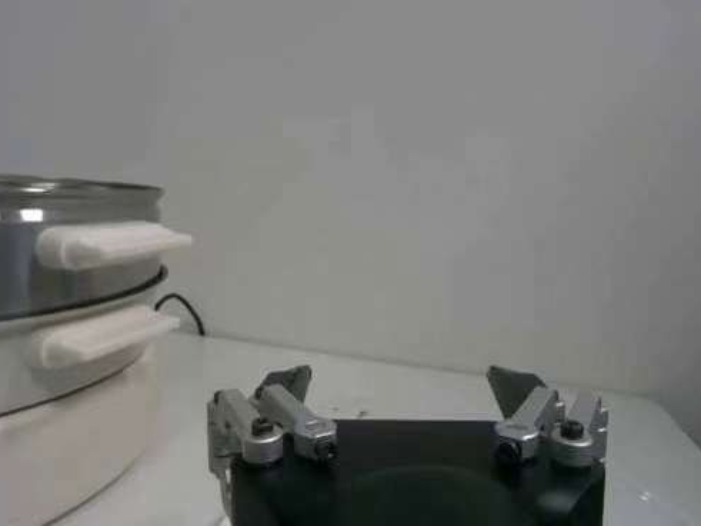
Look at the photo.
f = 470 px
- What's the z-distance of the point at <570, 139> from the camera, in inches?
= 21.0
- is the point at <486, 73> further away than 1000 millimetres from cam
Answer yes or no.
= No.
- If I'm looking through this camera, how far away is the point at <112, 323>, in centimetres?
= 31.3
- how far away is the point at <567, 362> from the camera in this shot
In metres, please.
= 0.581
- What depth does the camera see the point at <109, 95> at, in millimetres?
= 695
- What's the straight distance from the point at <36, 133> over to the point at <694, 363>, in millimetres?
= 972
